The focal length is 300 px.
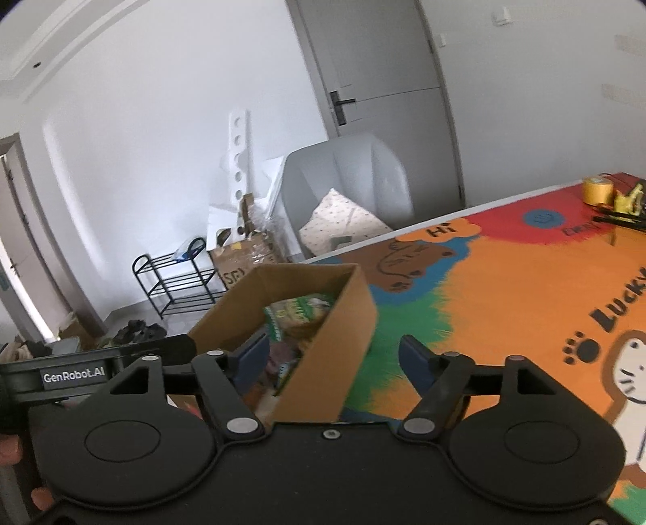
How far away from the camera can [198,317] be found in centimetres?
199.8

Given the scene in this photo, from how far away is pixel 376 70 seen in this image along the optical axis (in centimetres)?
165.4

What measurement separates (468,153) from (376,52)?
2.996 ft

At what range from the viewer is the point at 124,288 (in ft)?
7.222

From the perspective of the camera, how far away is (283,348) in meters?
0.315

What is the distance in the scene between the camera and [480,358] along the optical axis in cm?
29.1

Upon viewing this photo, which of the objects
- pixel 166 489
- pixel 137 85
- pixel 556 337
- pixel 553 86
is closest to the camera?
pixel 166 489

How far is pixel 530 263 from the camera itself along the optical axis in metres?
0.393

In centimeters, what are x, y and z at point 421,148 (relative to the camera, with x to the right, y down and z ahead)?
(62.1, -82.3, 191.9)

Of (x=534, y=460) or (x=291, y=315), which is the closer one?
(x=534, y=460)

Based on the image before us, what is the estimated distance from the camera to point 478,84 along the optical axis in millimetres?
1320

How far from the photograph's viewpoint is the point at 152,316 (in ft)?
7.112

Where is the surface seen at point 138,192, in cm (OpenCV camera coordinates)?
(-142.6, -55.0, 185.9)

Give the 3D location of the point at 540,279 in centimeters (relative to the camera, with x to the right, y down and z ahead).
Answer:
(29.9, 1.8, 35.8)

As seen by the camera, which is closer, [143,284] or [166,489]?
[166,489]

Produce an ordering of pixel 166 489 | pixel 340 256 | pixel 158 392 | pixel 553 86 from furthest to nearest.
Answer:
1. pixel 553 86
2. pixel 340 256
3. pixel 158 392
4. pixel 166 489

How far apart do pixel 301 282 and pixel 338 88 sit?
5.778 feet

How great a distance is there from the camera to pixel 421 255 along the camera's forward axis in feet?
1.673

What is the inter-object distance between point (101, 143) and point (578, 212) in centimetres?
266.8

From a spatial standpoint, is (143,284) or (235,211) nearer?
(235,211)

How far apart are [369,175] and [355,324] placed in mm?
932

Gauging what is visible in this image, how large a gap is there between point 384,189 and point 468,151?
1.084m

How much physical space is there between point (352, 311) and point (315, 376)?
8.7 cm
